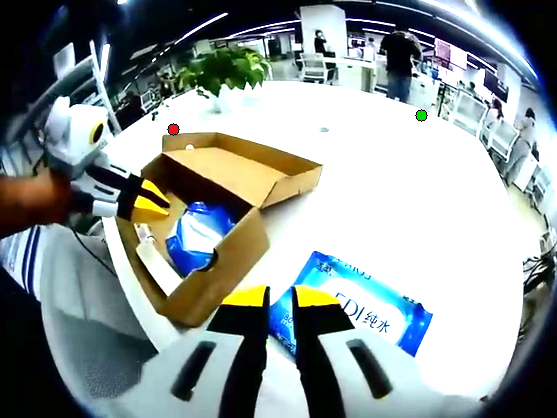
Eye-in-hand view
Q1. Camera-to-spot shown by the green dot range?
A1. 56.0 cm

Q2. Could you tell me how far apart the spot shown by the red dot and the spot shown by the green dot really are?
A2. 112.5 cm

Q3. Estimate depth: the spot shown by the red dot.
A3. 67.8 cm

